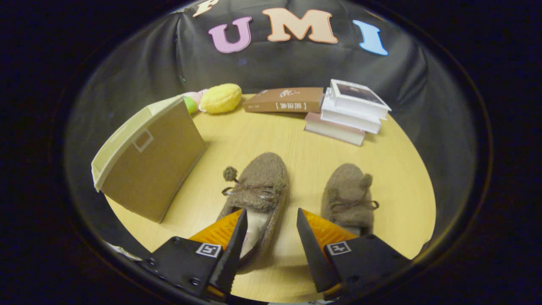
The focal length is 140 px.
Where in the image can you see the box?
[148, 163]

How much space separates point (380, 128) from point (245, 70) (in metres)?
0.747

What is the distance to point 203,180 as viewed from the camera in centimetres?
27.6

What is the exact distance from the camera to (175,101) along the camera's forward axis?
0.215m

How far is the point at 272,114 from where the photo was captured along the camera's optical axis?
440mm

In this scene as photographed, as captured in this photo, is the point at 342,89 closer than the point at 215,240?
No

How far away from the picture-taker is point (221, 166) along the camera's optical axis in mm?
299

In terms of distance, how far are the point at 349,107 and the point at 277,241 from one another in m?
0.382

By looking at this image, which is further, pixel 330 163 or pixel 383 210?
pixel 330 163

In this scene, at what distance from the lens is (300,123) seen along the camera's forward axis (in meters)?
0.383

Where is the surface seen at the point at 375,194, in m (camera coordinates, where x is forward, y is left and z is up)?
(0.201, -0.188, -0.078)

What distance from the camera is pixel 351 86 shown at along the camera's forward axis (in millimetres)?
371

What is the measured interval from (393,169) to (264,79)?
2.498ft

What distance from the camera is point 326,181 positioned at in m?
0.244

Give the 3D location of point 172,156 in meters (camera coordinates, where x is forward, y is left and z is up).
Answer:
(0.240, 0.218, 0.002)

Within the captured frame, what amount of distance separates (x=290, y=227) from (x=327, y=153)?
0.626 ft

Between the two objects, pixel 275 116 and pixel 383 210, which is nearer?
pixel 383 210

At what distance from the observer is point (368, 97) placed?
0.303m

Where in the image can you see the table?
(402, 178)
